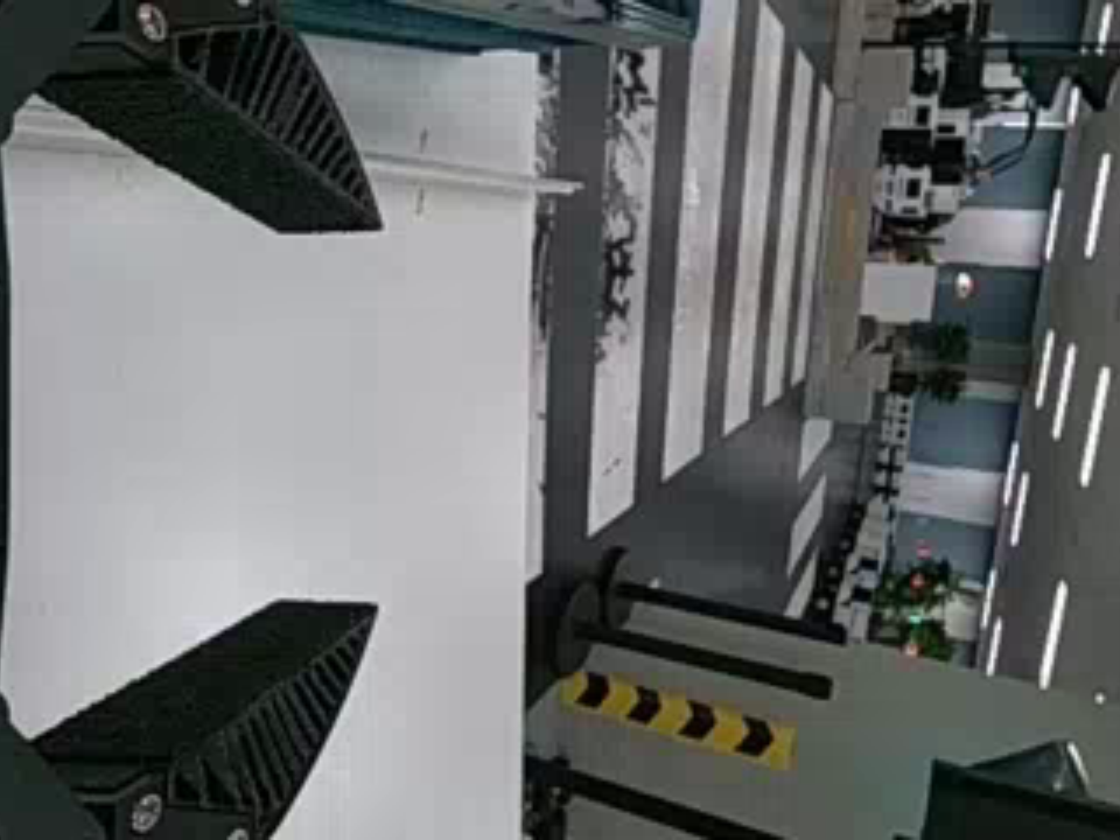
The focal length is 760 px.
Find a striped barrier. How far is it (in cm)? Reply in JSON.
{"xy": [701, 726], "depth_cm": 245.8}
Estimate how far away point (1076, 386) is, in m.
9.086
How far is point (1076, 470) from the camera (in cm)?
833.3
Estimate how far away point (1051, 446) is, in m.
9.992
